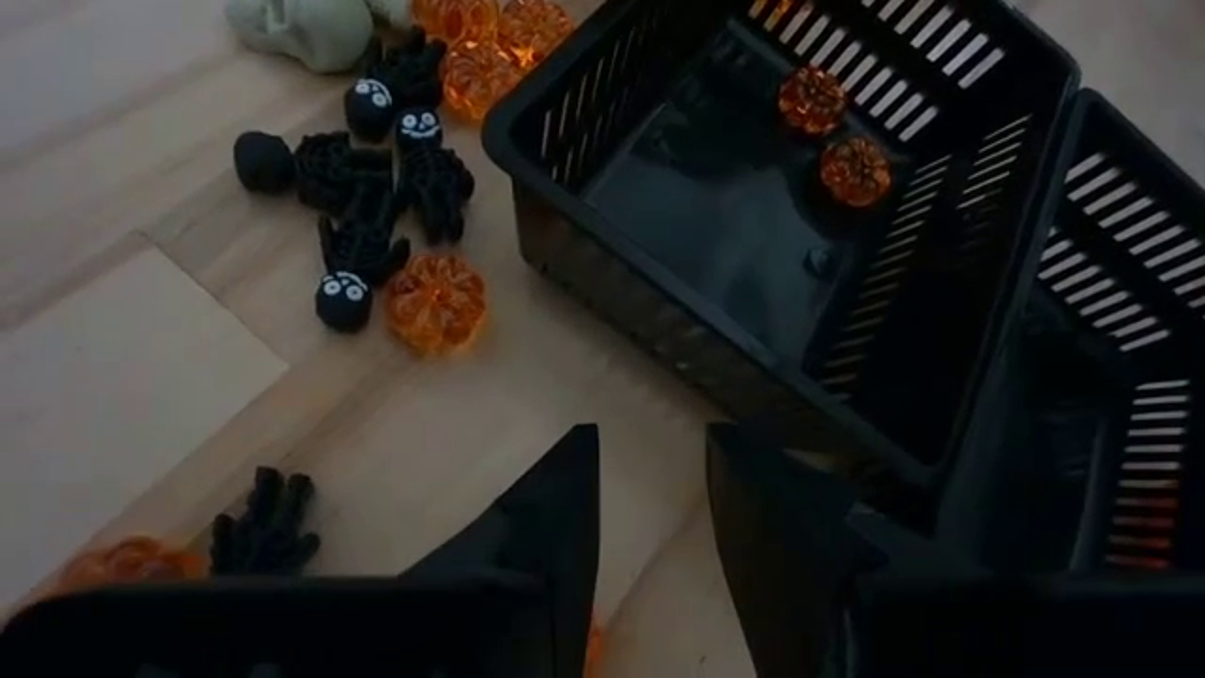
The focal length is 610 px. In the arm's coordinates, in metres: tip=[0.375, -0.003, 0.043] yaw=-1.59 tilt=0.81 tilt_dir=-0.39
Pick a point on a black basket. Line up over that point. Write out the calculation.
Black basket: pixel (810, 209)
Where the gripper would land: (581, 490)
Offset right in the image ≈ 0.075 m
Offset up in the image ≈ 0.094 m
Image right, in the arm's axes = (cos(yaw), sin(yaw)) = (cos(-1.59), sin(-1.59)) = (-0.019, -1.000)
Image up, in the arm's axes = (-sin(yaw), cos(yaw)) = (1.000, -0.019)
Move = offset right × image right + offset up × image up = 0.075 × (-0.019, -1.000) + 0.094 × (1.000, -0.019) = (0.093, -0.077) m
New position = tip + move = (0.375, -0.003) + (0.093, -0.077) = (0.468, -0.080) m
Distance to move = √(0.093² + (-0.077)²) = 0.121 m
Lined up before moving (within 0.02 m)? 0.121 ≥ 0.02, so no
